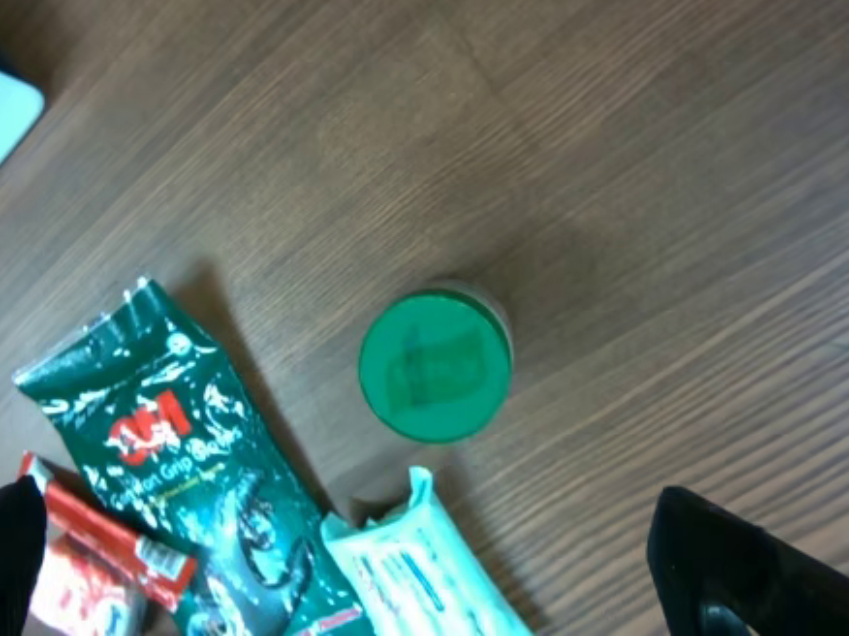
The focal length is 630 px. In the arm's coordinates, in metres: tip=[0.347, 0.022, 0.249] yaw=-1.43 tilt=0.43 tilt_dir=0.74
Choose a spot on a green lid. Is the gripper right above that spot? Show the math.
Green lid: at (437, 348)
Going straight down, the gripper lands at: (454, 336)
Error right in the image ≈ -0.008 m
Error up in the image ≈ -0.006 m
Image right, in the arm's axes = (cos(yaw), sin(yaw)) = (cos(-1.43), sin(-1.43)) = (0.140, -0.990)
Image up, in the arm's axes = (-sin(yaw), cos(yaw)) = (0.990, 0.140)
Move = error right * image right + error up * image up = -0.008 * (0.140, -0.990) + (-0.006) * (0.990, 0.140) = (-0.007, 0.007) m
New position = tip + move = (0.347, 0.022) + (-0.007, 0.007) = (0.340, 0.029) m
Length of the move = sqrt((-0.007)^2 + 0.007^2) = 0.010 m
Lined up (within 0.02 m)? 0.010 < 0.02, so yes
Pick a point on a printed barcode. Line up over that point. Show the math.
Printed barcode: at (161, 557)
Going straight down, the gripper lands at: (454, 336)
Error right in the image ≈ -0.182 m
Error up in the image ≈ -0.155 m
Image right, in the arm's axes = (cos(yaw), sin(yaw)) = (cos(-1.43), sin(-1.43)) = (0.140, -0.990)
Image up, in the arm's axes = (-sin(yaw), cos(yaw)) = (0.990, 0.140)
Move = error right * image right + error up * image up = -0.182 * (0.140, -0.990) + (-0.155) * (0.990, 0.140) = (-0.179, 0.158) m
New position = tip + move = (0.347, 0.022) + (-0.179, 0.158) = (0.168, 0.180) m
Length of the move = sqrt((-0.179)^2 + 0.158^2) = 0.239 m
Lined up to begin with (within 0.02 m)? 0.239 >= 0.02, so no
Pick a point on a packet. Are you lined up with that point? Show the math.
Packet: at (411, 567)
Going straight down, the gripper lands at: (454, 336)
Error right in the image ≈ -0.025 m
Error up in the image ≈ -0.133 m
Image right, in the arm's axes = (cos(yaw), sin(yaw)) = (cos(-1.43), sin(-1.43)) = (0.140, -0.990)
Image up, in the arm's axes = (-sin(yaw), cos(yaw)) = (0.990, 0.140)
Move = error right * image right + error up * image up = -0.025 * (0.140, -0.990) + (-0.133) * (0.990, 0.140) = (-0.135, 0.006) m
New position = tip + move = (0.347, 0.022) + (-0.135, 0.006) = (0.212, 0.028) m
Length of the move = sqrt((-0.135)^2 + 0.006^2) = 0.135 m
Lined up (within 0.02 m)? 0.135 >= 0.02, so no
